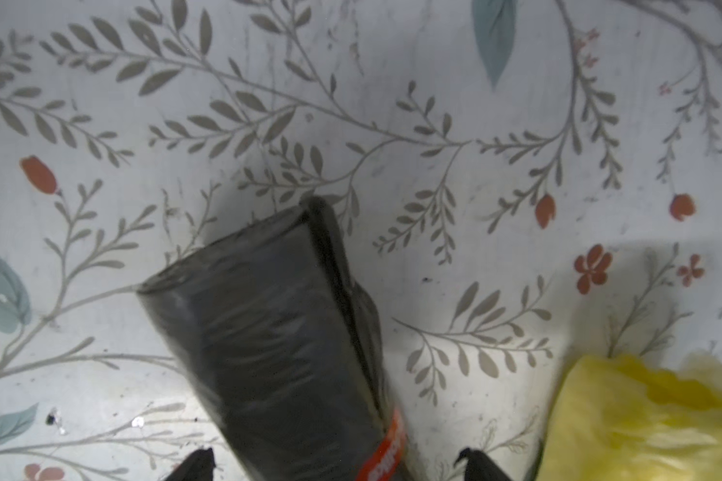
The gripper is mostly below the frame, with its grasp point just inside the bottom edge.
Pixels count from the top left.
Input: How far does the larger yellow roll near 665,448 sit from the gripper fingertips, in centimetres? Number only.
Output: 9.5
